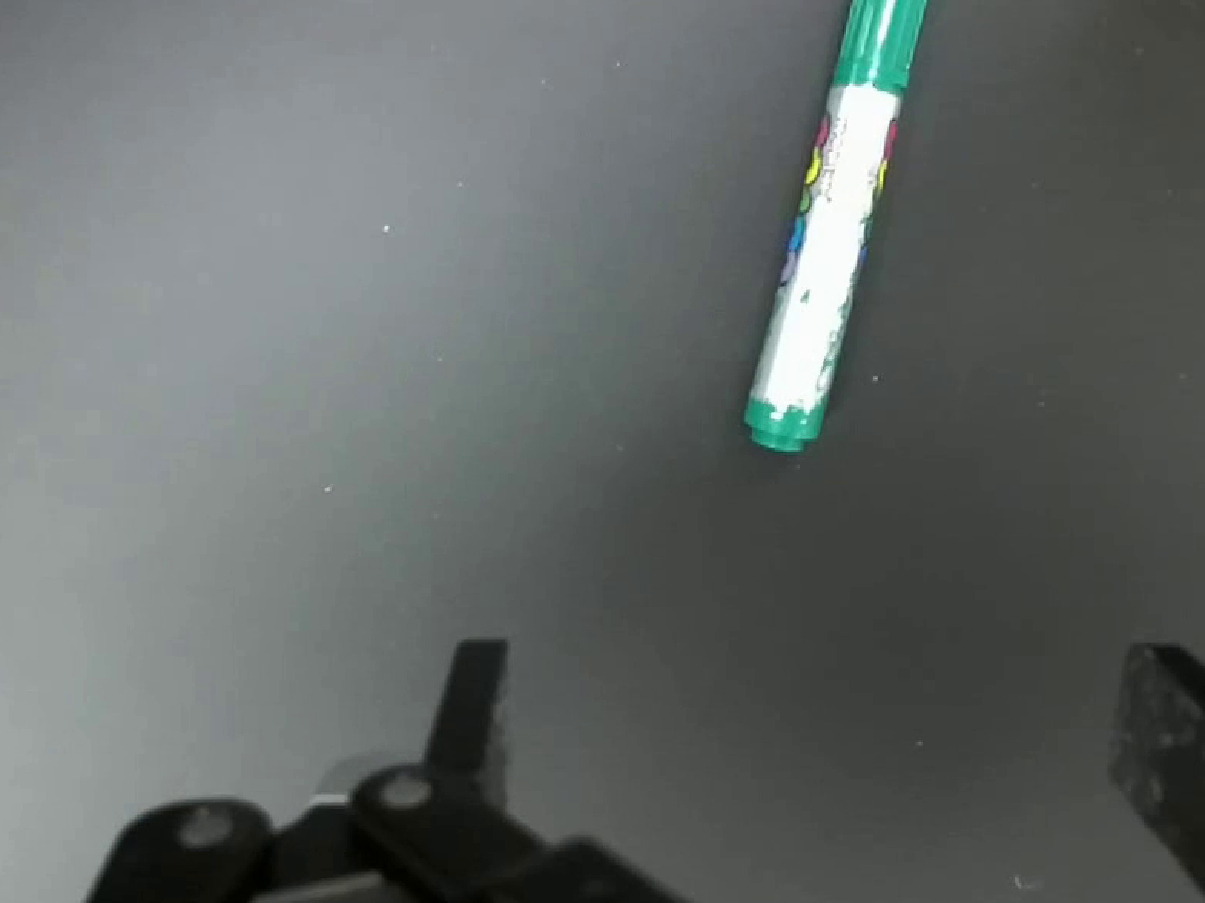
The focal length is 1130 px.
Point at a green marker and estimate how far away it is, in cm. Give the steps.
Pixel: (829, 254)
Opposite edges: (799, 209), (871, 227)
Size in the image = sqrt((871 - 799)^2 + (227 - 209)^2) = 74 px
True size: about 1.8 cm
Distance from the camera = focal length * true size / size in the image = 1130 * 1.8 / 74 = 27.5 cm
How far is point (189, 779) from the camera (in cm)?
33.4
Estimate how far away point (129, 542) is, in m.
0.309
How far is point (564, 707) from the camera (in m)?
0.328
